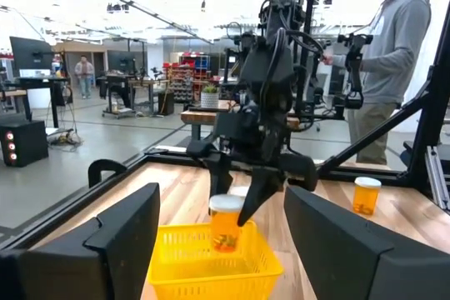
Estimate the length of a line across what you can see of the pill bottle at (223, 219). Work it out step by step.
True size ≈ 7.5 cm
Opposite edges: (219, 250), (227, 194)
Size in the image = √((227 - 219)² + (250 - 194)²) = 57 px
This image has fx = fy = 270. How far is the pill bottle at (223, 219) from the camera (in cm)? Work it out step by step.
Depth = focal length · true size / size in the image = 270 · 7.5 / 57 = 35.5 cm
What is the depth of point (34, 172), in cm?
297.0
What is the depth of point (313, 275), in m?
0.086
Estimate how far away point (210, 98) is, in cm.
199.7
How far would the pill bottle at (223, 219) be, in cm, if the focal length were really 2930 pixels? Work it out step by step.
Depth = focal length · true size / size in the image = 2930 · 7.5 / 57 = 385.5 cm
